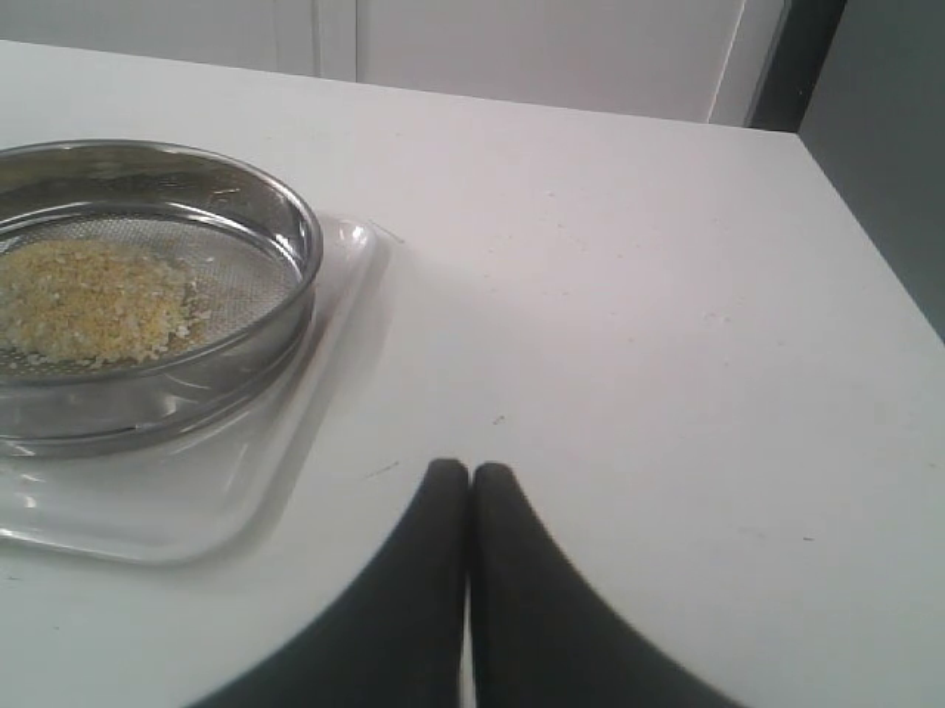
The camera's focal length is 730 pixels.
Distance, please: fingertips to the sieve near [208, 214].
Around 359 mm to the sieve near [208, 214].

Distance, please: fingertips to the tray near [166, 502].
Around 217 mm to the tray near [166, 502].

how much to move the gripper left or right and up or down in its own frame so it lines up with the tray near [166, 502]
You'd move 120 mm to the left and 98 mm down.

